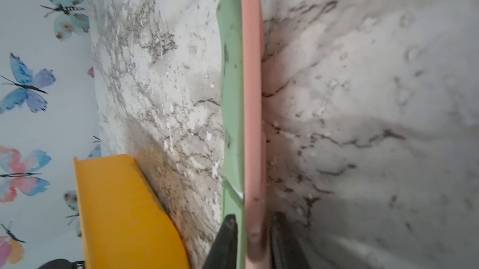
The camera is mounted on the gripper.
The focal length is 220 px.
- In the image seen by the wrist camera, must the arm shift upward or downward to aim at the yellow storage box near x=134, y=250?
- Down
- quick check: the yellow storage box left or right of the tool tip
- Left
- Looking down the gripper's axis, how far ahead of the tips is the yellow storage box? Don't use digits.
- Four centimetres
